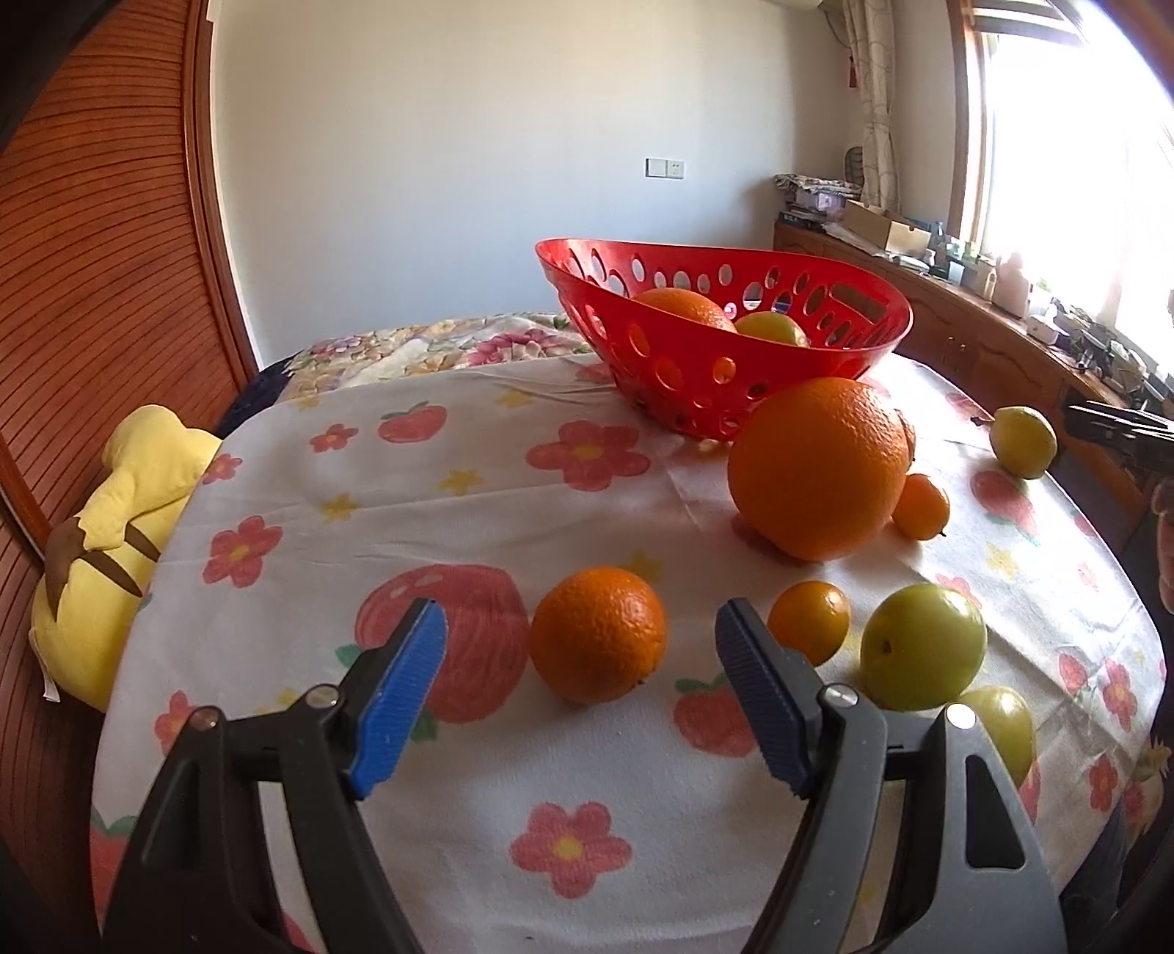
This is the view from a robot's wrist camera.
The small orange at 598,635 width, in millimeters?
45 mm

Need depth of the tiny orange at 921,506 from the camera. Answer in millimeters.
187 mm

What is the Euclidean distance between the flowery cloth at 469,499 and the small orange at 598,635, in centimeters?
12.8 cm

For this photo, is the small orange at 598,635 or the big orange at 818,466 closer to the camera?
the small orange

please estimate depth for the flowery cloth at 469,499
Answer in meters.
0.230 m

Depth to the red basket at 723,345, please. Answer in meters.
0.179 m

